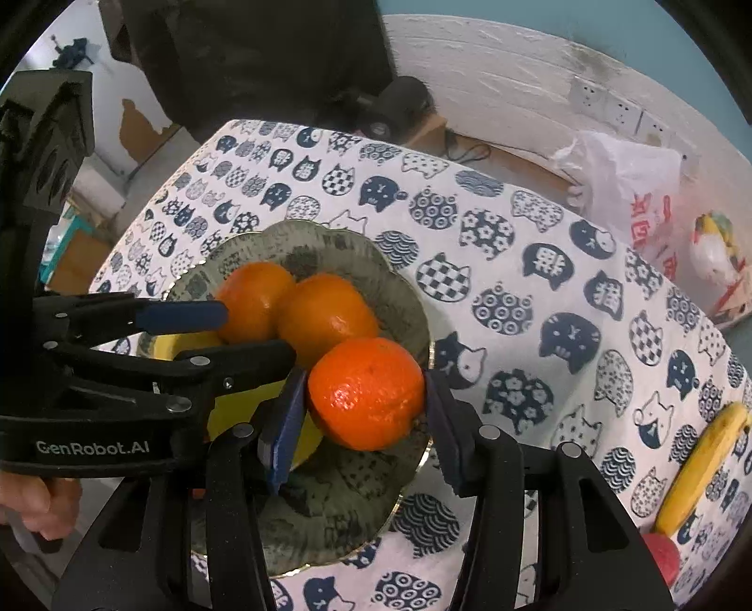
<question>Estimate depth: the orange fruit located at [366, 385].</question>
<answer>0.100 meters</answer>
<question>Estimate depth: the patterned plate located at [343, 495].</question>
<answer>0.157 meters</answer>
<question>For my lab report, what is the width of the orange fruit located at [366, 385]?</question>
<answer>0.044 meters</answer>
